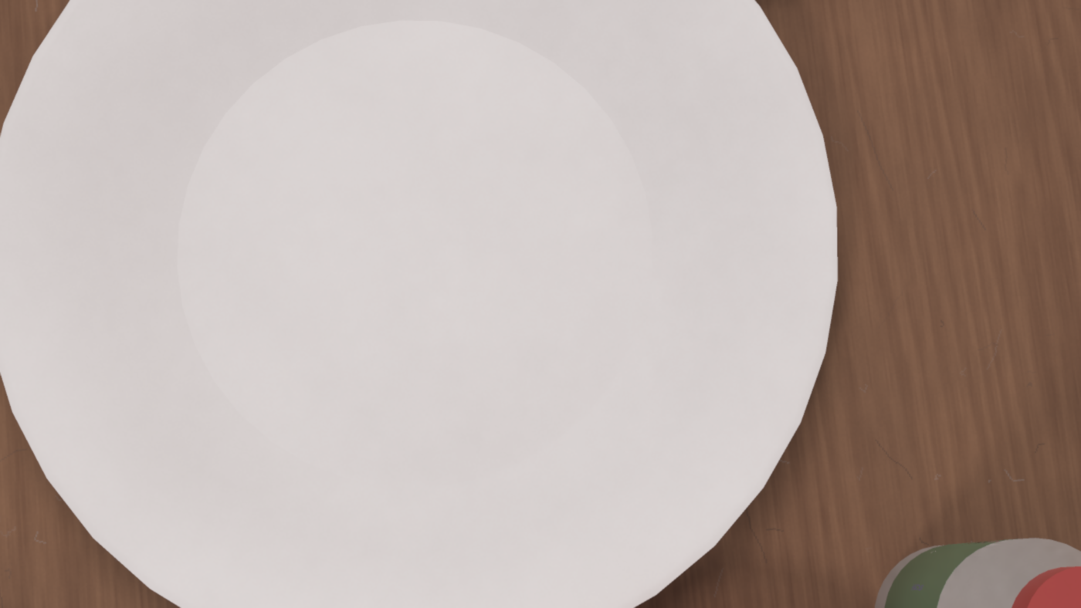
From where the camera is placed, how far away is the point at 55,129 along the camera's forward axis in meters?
0.541

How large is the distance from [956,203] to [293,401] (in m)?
0.215

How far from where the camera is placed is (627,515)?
529 mm

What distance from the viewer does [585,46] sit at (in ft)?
1.836

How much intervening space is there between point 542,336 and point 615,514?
0.195 ft

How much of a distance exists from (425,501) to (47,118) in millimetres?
162

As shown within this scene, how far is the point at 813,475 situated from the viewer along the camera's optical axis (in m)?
0.547

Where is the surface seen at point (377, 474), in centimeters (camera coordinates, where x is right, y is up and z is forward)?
(-4.9, -5.2, 54.1)

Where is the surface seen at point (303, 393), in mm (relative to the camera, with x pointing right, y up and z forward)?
(-72, -27, 545)

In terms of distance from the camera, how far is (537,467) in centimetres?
54.1

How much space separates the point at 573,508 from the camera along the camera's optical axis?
0.534m

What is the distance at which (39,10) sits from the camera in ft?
1.858

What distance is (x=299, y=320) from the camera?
548mm

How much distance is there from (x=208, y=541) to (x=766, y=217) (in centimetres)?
19.2

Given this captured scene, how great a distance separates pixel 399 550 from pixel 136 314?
10.7cm

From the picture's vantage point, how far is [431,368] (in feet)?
1.793

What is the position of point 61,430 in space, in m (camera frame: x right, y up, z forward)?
(-0.140, -0.037, 0.526)
